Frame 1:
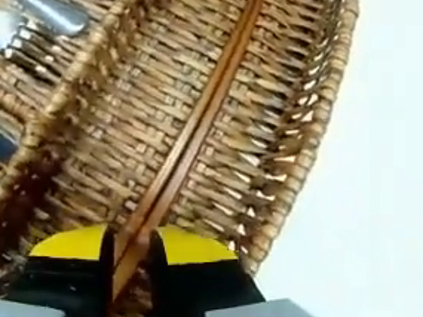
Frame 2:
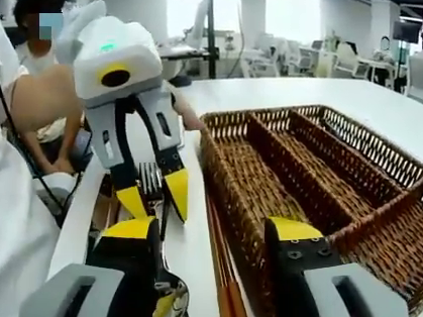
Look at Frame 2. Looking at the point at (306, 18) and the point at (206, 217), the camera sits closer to the point at (206, 217).
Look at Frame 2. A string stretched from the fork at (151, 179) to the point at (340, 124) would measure 32.5 centimetres.
